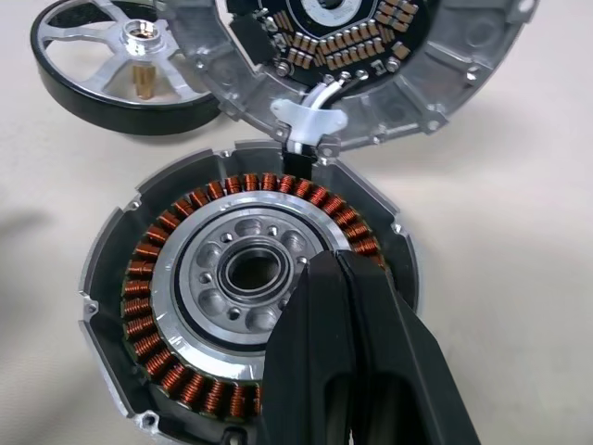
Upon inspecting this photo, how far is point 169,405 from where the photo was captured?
8.9cm

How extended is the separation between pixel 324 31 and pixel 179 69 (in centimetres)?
8.2

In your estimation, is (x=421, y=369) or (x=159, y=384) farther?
(x=159, y=384)

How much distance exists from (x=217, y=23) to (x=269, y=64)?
18 millimetres

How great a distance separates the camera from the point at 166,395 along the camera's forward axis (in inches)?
3.54

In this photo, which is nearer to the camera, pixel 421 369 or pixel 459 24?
pixel 421 369

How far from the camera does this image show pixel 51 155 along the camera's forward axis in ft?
0.525

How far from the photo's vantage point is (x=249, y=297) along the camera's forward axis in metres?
0.100

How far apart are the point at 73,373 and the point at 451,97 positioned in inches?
5.52

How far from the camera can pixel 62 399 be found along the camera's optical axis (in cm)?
11.1

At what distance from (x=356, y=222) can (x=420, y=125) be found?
34 mm

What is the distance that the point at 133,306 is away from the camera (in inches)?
3.91

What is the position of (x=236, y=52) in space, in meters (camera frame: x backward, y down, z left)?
(-0.103, -0.049, 0.016)

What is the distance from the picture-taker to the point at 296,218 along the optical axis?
11.3 cm

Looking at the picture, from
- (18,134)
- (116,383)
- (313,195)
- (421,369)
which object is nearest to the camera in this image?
(421,369)

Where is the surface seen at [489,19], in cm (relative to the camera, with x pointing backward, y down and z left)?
(-8.3, -4.7, -4.6)

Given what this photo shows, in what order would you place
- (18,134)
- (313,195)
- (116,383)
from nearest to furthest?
(116,383)
(313,195)
(18,134)

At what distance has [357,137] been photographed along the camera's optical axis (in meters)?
0.113

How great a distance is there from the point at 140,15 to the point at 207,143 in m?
0.068

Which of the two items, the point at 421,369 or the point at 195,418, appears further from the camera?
the point at 195,418

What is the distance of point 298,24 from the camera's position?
0.098 metres

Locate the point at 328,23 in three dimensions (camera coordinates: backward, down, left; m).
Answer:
(-0.096, -0.054, -0.010)

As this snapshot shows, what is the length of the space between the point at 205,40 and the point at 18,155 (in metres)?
0.114
